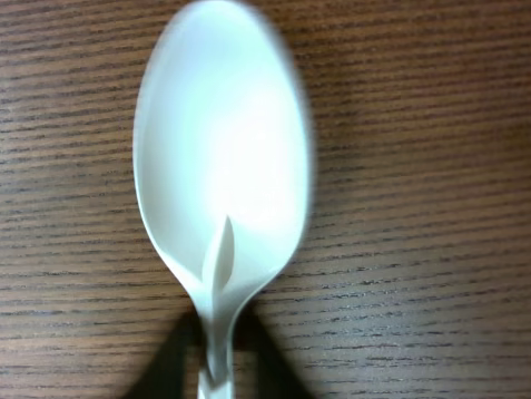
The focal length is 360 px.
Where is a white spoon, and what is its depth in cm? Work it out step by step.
Pixel: (224, 154)
Endpoints: (138, 198), (310, 198)
Size in pixels = 310 − 138 = 172 px
True size ≈ 4.1 cm
Distance = focal length × true size / size in pixels = 360 × 4.1 / 172 = 8.6 cm
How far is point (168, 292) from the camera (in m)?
0.10
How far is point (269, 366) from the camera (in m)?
0.07
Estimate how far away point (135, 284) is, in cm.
9.5
